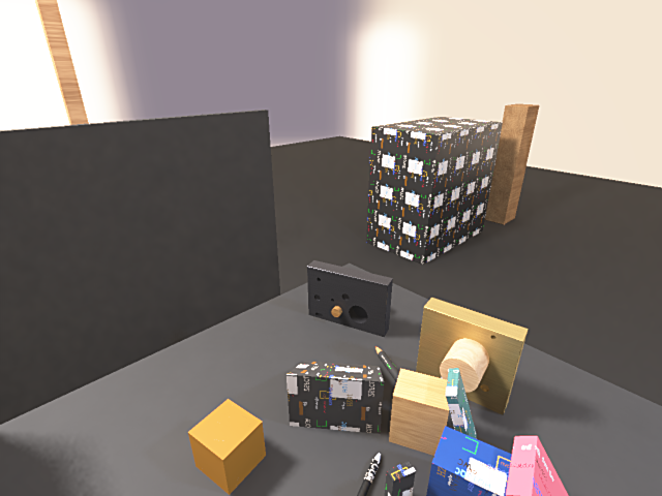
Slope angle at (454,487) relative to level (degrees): 90 degrees
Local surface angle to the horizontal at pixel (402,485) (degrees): 90 degrees
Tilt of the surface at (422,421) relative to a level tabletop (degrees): 90 degrees
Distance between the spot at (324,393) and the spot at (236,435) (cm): 12.0 cm
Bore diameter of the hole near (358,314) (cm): 3.9 cm
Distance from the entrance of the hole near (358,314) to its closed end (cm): 2.0 cm
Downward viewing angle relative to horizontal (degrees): 25 degrees
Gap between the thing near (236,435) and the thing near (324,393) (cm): 5.2 cm
